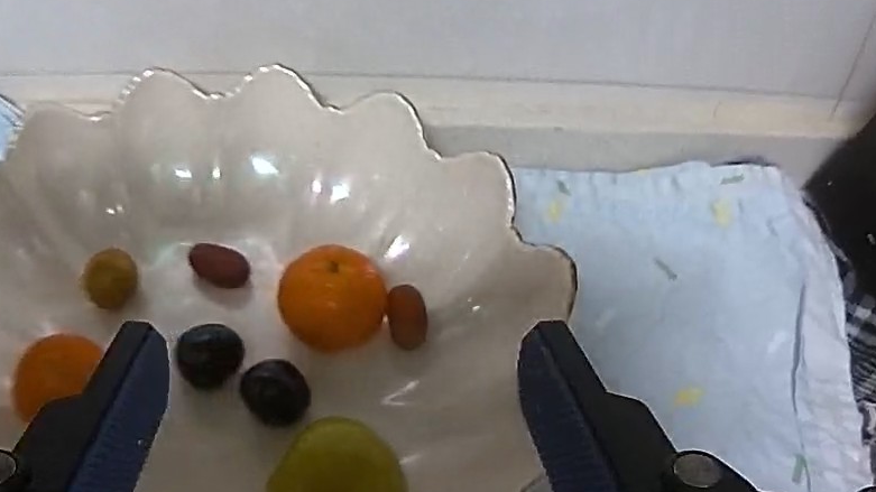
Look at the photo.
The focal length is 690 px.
### Hey, how wide's the small orange fruit at pixel (330, 296)? Use centimeters. Digits only.
4.5

### depth from camera for the small orange fruit at pixel (330, 296)
Use centimeters. Digits only.
27.7

